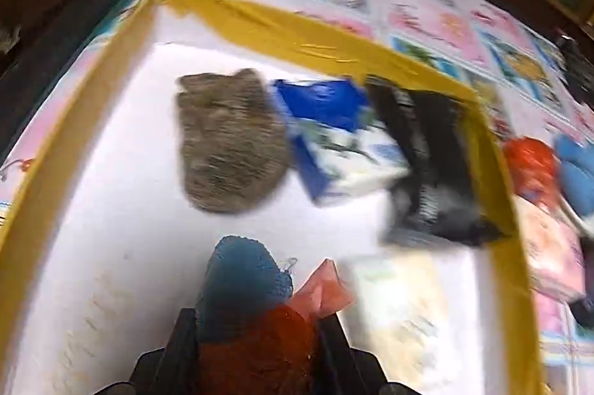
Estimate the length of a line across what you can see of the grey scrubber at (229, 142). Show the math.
Real size ≈ 5.5 cm
Edge pixels: (178, 148), (287, 136)
Size in the image = √((287 - 178)² + (148 - 136)²) = 110 px
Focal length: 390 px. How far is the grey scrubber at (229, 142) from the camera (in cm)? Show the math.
Depth = focal length · real size / size in the image = 390 · 5.5 / 110 = 19.5 cm
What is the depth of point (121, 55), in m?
0.185
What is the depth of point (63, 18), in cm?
23.9
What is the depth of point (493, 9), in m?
0.490
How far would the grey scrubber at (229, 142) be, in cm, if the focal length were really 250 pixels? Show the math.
Depth = focal length · real size / size in the image = 250 · 5.5 / 110 = 12.5 cm
